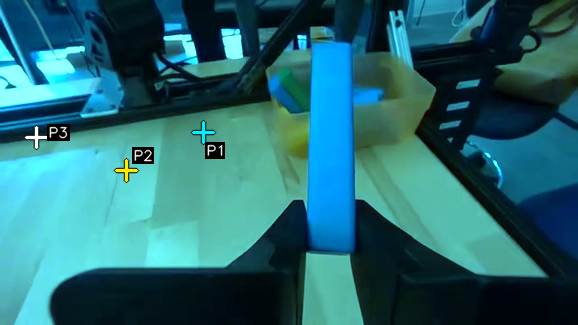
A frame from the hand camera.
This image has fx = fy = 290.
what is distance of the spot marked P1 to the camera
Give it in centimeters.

40.2 centimeters from the camera.

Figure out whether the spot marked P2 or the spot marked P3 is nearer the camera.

The spot marked P2 is nearer the lens.

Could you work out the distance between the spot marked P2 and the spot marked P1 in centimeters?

The distance is about 10.7 centimeters.

